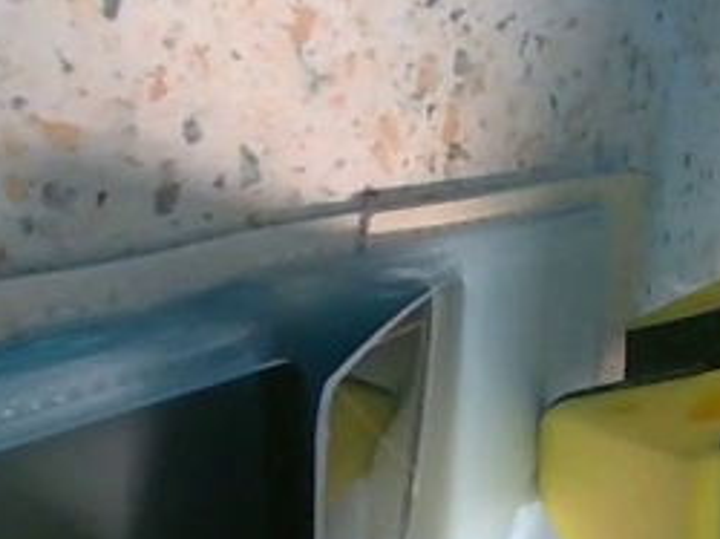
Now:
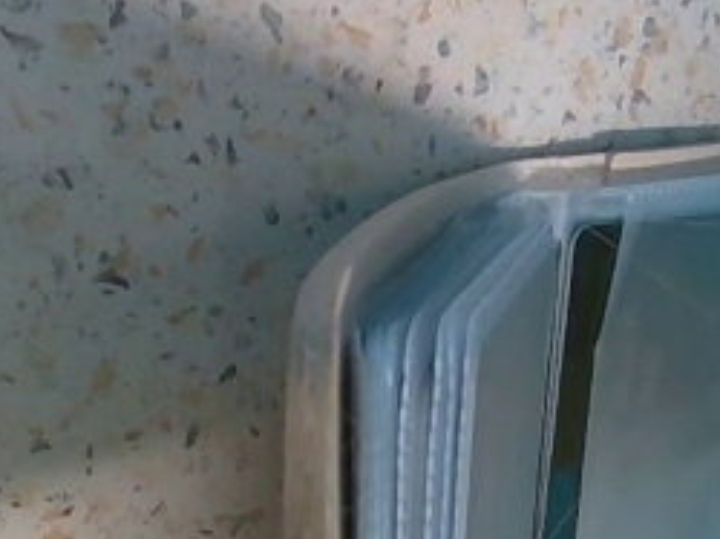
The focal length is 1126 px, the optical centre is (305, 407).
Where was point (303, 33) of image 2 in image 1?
out of view
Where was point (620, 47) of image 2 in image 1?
[428, 93]
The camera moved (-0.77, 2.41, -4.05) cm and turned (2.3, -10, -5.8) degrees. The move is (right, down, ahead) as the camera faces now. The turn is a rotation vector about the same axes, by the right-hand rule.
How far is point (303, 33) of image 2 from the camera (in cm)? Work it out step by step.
Match in image 1: out of view, so can't triangulate
Depth by eye: about 12.4 cm
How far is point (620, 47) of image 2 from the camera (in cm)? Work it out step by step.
Match in image 1: (428, 93)
Lens distortion: small
Corrected for the turn = (428, 93) rotated by (-2.3, 10, 5.8) degrees = (660, 155)
Shift in y = 155 - 47 = 108 px
Pixels from centre = 155 - 407 = -252 px
Depth = (focal length * move down - pixels from centre * move ahead) / shift = (1126 * 2.41 - (-252) * (-4.05)) / 108 = (2713.66 - 1020.6) / 108 = 1693.06 / 108 = 15.7 cm
